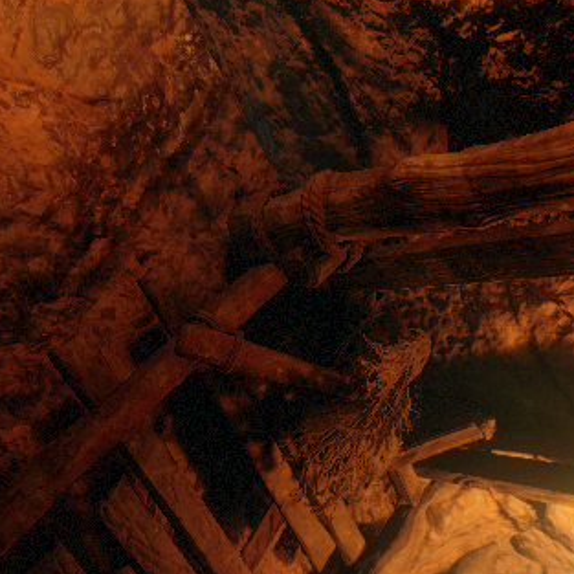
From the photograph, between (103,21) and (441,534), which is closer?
(103,21)

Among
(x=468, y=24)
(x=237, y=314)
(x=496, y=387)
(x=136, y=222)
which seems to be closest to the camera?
(x=468, y=24)

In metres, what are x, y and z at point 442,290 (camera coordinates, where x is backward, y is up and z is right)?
(-4.49, -0.05, 1.15)

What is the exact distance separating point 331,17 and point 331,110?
598 mm

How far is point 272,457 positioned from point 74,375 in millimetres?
1627

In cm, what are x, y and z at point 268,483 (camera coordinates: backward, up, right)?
(-409, -142, -14)

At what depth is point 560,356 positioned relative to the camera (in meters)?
4.14

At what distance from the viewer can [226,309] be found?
145 inches

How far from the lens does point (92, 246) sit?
12.3ft

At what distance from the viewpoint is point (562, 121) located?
3196mm

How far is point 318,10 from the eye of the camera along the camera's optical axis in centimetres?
381

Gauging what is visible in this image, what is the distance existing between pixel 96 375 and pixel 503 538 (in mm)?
4414

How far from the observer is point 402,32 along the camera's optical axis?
11.5 ft

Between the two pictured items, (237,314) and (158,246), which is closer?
(237,314)

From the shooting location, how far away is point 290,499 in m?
4.22

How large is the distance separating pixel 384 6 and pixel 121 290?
7.58 ft

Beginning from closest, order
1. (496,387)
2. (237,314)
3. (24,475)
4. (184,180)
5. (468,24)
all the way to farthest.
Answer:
(24,475)
(468,24)
(237,314)
(184,180)
(496,387)

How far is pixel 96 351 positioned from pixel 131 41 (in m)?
2.24

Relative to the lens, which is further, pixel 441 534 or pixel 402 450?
pixel 441 534

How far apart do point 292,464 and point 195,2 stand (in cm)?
342

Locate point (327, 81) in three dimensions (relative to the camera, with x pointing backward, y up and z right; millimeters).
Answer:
(-4079, 1343, 251)

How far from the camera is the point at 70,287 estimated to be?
3.63m

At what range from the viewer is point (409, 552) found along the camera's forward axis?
4740 mm
